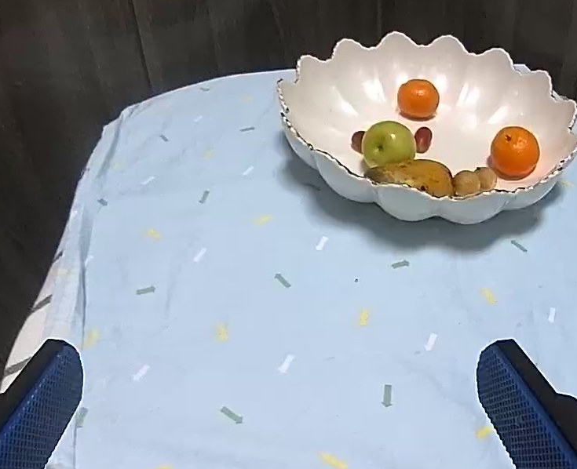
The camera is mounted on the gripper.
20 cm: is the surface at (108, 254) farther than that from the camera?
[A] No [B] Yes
B
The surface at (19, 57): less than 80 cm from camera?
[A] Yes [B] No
A
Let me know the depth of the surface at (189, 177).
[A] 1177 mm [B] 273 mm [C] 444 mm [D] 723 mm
C
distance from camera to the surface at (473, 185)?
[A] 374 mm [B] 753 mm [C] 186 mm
A
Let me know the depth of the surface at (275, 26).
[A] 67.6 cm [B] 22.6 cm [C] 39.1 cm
A
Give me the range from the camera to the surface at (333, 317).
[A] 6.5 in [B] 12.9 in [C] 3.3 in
B
